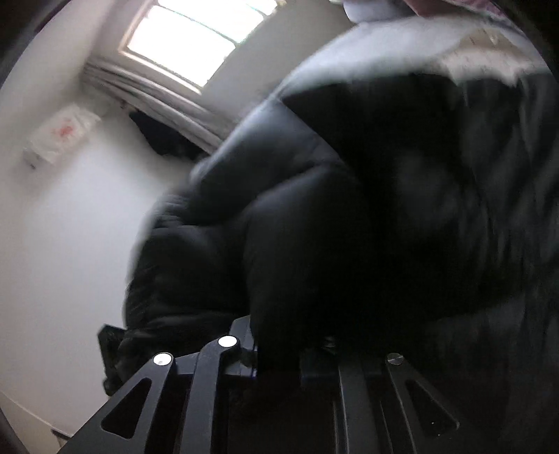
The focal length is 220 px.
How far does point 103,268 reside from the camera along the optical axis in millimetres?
1212

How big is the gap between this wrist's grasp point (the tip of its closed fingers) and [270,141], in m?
0.109

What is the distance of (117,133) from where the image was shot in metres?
1.553

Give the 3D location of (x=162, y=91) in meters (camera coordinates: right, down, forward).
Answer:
(-1.178, -1.544, 1.493)

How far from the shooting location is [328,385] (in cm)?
6.1

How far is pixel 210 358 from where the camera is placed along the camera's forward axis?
6.7cm

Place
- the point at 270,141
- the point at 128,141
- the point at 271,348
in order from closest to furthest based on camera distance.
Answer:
the point at 271,348
the point at 270,141
the point at 128,141

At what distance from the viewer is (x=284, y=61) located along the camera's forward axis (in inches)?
57.75

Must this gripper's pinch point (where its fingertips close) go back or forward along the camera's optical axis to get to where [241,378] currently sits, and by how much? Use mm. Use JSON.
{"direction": "back", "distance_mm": 65}

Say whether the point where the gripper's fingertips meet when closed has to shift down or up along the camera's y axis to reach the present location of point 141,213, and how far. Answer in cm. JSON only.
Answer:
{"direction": "up", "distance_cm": 32.7}

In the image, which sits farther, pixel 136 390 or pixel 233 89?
pixel 233 89

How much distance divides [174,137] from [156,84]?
26.79 inches

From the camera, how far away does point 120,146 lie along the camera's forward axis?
1566 mm

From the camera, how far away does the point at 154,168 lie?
1816 millimetres

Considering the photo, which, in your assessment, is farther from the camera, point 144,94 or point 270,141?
point 144,94

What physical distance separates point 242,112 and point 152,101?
968 millimetres

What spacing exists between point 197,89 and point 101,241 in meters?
1.773

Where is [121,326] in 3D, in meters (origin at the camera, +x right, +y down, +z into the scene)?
(-1.139, 0.571, 1.158)

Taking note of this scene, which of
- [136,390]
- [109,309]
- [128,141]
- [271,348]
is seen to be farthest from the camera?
[128,141]

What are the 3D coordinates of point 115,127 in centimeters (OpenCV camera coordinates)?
(-177.4, -128.1, 154.6)

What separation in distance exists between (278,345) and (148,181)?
2.189 m

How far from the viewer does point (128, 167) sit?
160.0cm

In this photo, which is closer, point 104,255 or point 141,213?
point 104,255

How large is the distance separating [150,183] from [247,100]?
4.192ft

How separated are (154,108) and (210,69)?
697 millimetres

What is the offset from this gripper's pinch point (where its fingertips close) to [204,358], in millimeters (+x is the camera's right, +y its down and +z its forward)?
(-28, 4, -63)

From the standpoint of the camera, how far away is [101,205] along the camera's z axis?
1.330m
